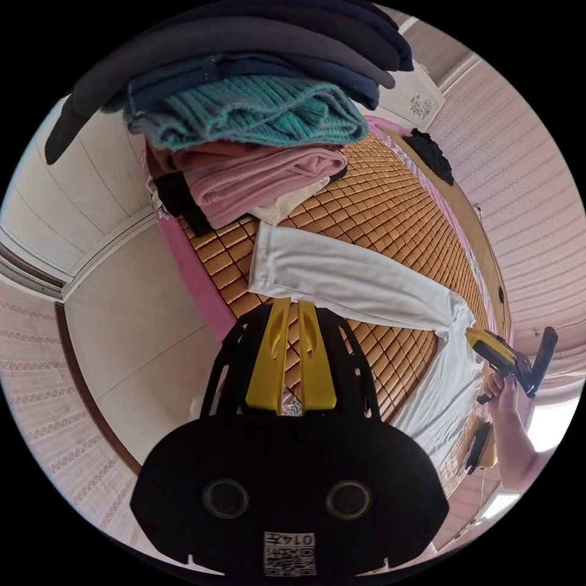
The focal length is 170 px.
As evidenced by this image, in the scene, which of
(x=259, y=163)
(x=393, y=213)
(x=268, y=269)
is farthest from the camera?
(x=393, y=213)

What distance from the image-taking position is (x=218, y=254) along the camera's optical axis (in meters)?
0.23

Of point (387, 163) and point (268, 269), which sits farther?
point (387, 163)

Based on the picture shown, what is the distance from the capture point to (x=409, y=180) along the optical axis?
469mm

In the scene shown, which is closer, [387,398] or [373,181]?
[387,398]

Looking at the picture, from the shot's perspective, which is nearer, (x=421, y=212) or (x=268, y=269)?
(x=268, y=269)

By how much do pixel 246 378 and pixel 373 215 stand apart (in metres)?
0.41

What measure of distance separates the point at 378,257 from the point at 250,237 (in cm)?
24.1

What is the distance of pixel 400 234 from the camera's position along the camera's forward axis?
0.36 meters

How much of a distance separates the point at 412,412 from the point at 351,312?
283 millimetres

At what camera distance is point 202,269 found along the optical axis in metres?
0.23

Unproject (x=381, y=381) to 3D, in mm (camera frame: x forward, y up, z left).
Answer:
(274, -152, -159)

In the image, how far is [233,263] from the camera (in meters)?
0.24

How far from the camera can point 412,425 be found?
10.86 inches

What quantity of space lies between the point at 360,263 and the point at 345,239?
5.2 cm

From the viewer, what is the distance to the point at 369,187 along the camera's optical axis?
1.205 ft

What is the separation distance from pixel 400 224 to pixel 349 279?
10.05 inches

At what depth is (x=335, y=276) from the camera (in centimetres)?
27.7

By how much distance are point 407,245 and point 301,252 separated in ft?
0.95

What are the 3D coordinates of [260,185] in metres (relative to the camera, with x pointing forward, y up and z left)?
(0.194, 0.147, 0.045)

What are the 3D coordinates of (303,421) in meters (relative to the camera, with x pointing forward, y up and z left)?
(0.049, -0.041, -0.003)

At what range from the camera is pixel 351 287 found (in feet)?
0.93

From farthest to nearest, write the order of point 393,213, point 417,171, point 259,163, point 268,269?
point 417,171 → point 393,213 → point 268,269 → point 259,163
